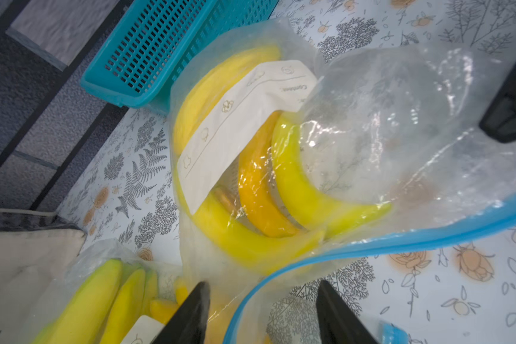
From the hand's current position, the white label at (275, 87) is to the right.
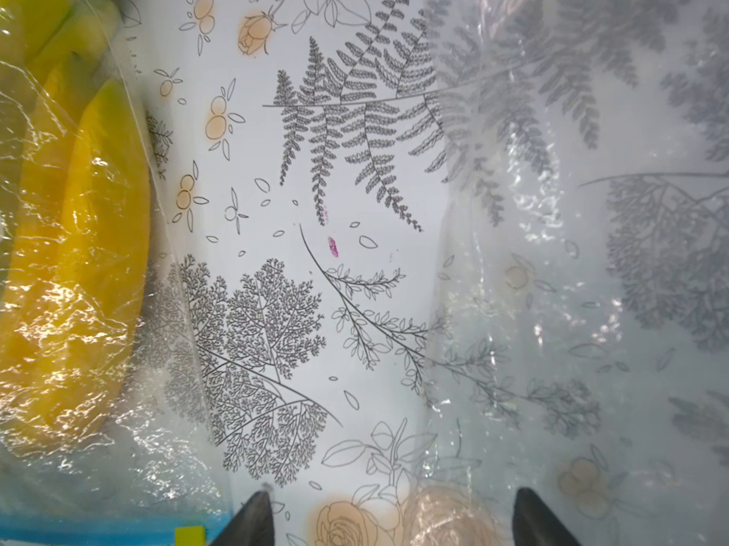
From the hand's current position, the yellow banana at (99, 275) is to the left.
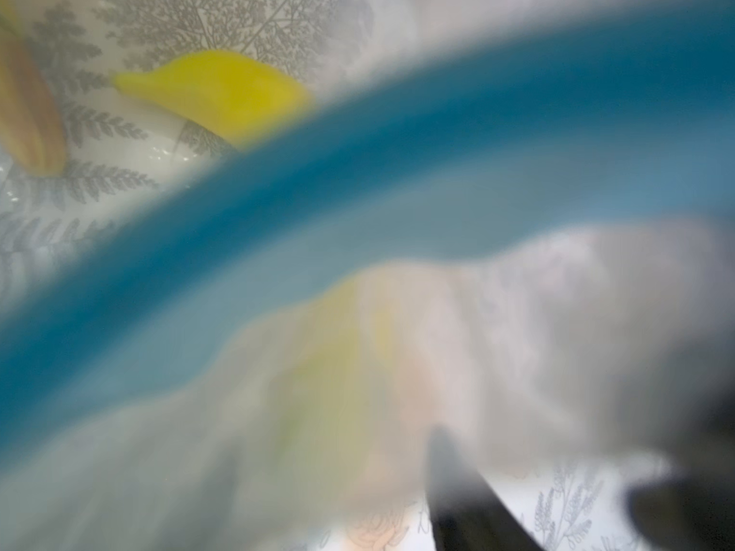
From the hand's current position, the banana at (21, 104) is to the left.
